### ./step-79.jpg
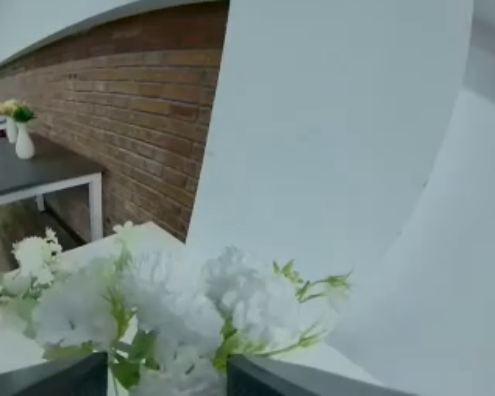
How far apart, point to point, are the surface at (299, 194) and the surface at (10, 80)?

Approximately 97 inches

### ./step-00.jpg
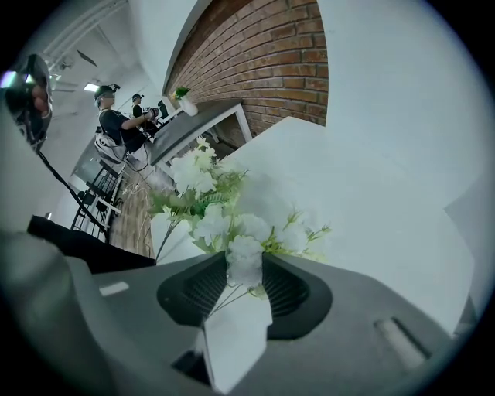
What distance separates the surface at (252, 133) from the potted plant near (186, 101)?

Approximately 25 inches

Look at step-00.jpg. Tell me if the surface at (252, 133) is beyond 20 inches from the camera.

Yes

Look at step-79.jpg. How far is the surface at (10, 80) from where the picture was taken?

Approximately 51 inches

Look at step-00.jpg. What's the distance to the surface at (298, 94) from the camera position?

Approximately 16 inches

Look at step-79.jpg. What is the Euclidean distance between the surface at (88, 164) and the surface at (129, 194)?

Approximately 12 inches

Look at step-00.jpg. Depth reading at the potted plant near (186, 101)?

Approximately 31 inches

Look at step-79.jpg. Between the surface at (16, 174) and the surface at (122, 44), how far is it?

Approximately 29 inches

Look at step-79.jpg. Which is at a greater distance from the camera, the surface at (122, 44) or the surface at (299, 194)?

The surface at (122, 44)

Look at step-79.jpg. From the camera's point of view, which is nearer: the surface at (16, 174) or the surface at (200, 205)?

The surface at (200, 205)

